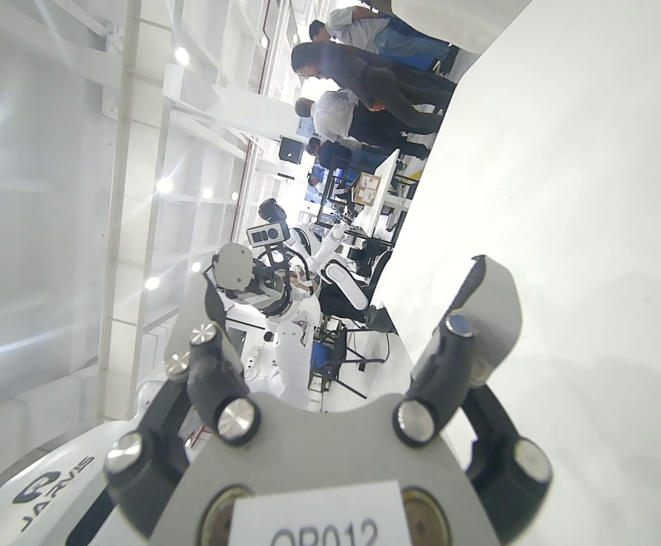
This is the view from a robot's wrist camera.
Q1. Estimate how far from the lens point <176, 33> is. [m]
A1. 2.674 m

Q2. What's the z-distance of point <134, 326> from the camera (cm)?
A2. 325.1 cm

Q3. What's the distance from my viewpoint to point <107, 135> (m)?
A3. 2.724 m

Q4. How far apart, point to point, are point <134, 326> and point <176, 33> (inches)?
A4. 148.8 in

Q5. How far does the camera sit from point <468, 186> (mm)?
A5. 379 mm

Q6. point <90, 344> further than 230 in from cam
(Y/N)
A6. N

